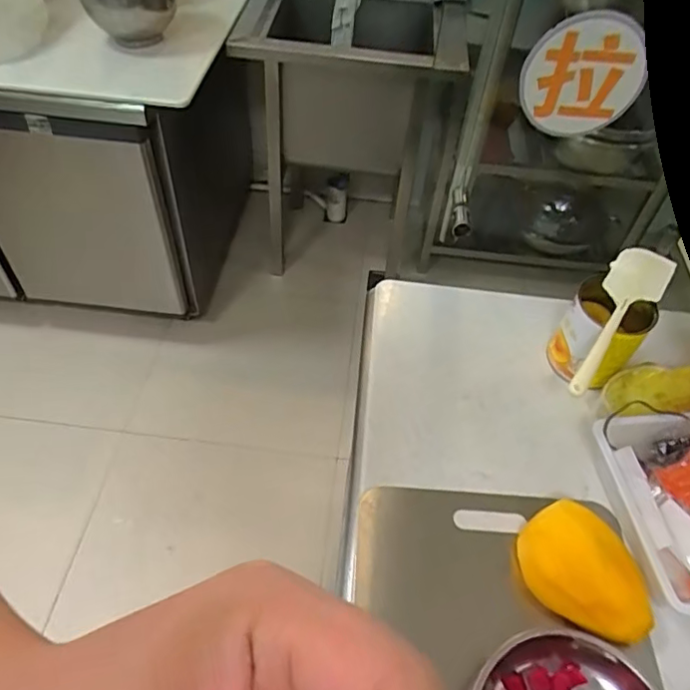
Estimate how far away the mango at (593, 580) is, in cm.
58.5
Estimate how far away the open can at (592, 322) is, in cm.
74.9
